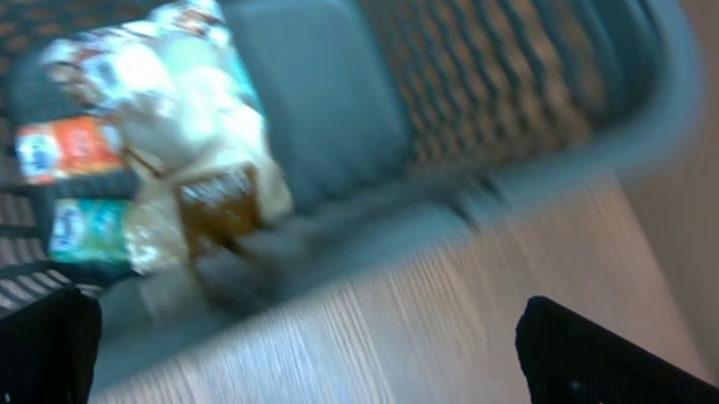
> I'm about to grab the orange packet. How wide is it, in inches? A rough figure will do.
2 in
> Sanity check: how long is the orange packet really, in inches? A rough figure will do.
3 in
